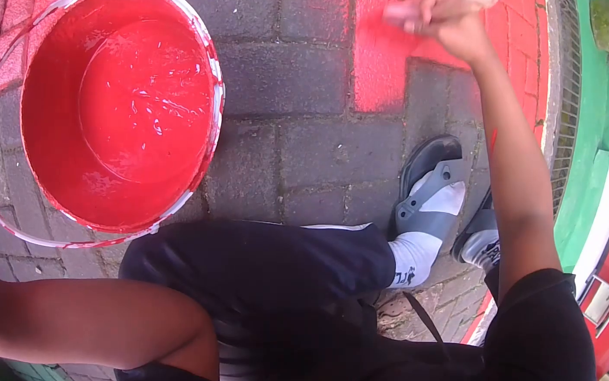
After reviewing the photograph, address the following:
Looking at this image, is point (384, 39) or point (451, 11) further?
point (384, 39)

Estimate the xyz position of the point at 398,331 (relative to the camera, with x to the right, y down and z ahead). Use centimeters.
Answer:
(26.2, 41.3, 65.9)

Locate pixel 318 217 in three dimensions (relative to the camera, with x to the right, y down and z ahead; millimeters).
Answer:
(23, 44, 428)

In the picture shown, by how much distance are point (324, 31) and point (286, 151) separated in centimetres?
17.8

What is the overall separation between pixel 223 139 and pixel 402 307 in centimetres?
60.2

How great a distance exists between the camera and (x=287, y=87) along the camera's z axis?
33.7 centimetres

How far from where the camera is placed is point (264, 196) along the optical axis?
386mm

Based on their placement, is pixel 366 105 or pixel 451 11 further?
pixel 366 105

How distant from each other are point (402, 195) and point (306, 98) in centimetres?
24.2

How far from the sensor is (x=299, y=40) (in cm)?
32.0

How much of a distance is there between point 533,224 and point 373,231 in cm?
24.4

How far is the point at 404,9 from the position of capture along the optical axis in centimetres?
26.7

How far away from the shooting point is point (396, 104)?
0.395 metres

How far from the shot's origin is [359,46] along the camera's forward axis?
0.343 meters

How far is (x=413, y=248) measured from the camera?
15.29 inches

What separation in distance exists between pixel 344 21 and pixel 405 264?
0.378 metres

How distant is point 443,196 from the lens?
1.327 ft

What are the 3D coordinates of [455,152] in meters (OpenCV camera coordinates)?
(0.264, -0.064, 0.410)

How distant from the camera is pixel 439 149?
412mm

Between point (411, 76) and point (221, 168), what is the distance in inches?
13.08
